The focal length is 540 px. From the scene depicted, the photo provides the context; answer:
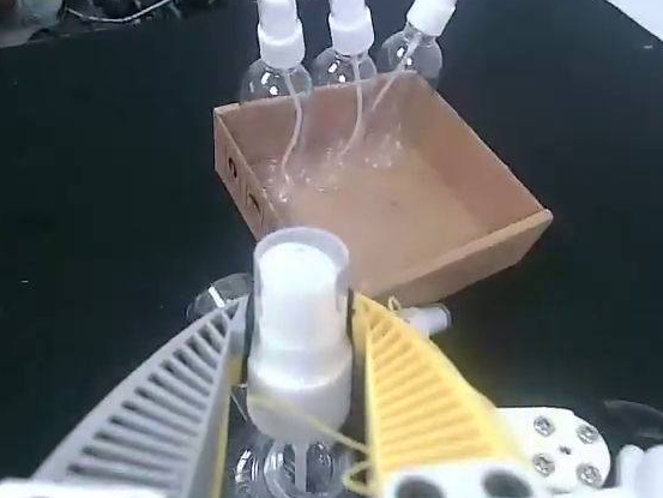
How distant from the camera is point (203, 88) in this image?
45.3 centimetres

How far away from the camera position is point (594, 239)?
0.409 meters

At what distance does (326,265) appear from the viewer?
115 millimetres

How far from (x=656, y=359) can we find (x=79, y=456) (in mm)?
368

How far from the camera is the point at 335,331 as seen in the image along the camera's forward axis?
0.390 feet

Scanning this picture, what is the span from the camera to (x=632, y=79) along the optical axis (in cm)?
55.4

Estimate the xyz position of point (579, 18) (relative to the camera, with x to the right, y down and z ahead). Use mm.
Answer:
(281, -261, 619)

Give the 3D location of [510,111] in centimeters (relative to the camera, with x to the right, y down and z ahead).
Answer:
(16.1, -12.5, 49.4)

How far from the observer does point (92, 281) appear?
32.9 cm

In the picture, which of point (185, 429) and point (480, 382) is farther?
point (480, 382)

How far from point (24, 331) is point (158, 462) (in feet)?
0.853

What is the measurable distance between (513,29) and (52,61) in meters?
0.454

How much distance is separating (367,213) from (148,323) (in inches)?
6.43

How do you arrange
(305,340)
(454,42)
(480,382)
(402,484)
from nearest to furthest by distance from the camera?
(402,484), (305,340), (480,382), (454,42)

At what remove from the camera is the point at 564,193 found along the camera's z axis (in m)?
0.435

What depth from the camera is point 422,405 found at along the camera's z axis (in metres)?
0.097

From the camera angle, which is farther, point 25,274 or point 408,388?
point 25,274

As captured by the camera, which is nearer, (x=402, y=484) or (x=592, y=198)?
(x=402, y=484)

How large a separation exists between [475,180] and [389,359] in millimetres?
296

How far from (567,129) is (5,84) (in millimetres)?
469

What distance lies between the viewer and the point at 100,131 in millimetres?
405

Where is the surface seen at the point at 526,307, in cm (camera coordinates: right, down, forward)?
(12.9, 3.9, 36.3)

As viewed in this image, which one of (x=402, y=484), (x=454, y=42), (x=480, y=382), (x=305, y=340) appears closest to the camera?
(x=402, y=484)
